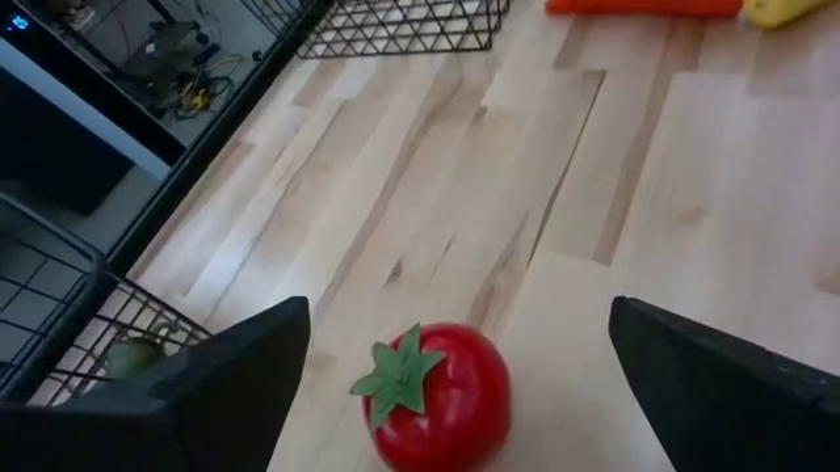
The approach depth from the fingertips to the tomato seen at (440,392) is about 2 in.
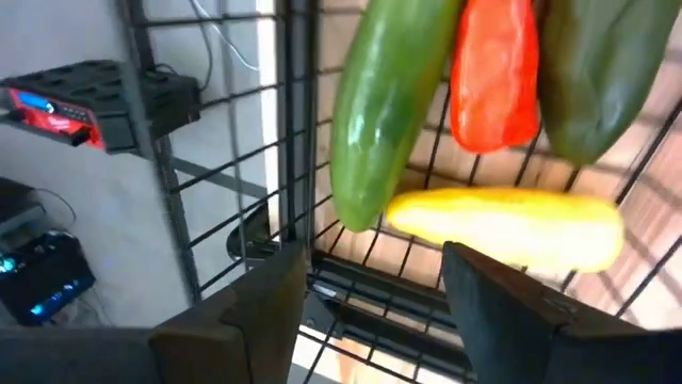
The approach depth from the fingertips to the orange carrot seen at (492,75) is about 2 in.
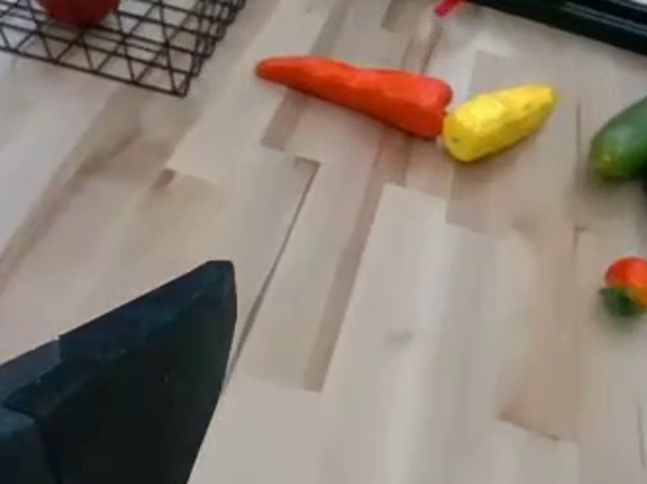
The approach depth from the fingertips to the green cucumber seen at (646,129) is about 14 in.
